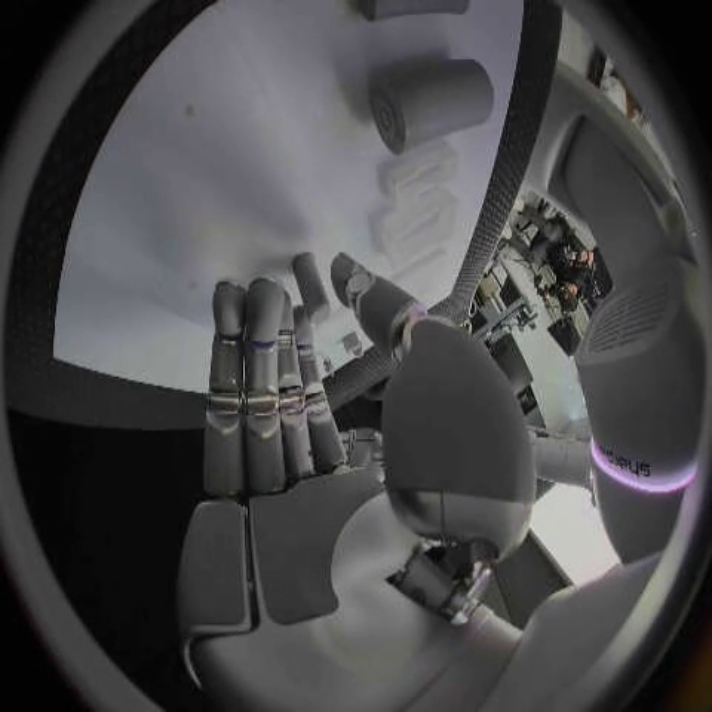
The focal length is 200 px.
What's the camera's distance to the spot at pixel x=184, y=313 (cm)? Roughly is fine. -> 11 cm
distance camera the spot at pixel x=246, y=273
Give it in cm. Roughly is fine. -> 12 cm
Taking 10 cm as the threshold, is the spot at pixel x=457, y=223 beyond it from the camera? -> yes
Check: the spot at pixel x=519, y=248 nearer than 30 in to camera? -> no
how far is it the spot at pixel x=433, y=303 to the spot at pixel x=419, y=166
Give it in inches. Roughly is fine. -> 10 in
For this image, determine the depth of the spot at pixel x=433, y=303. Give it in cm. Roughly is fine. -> 36 cm
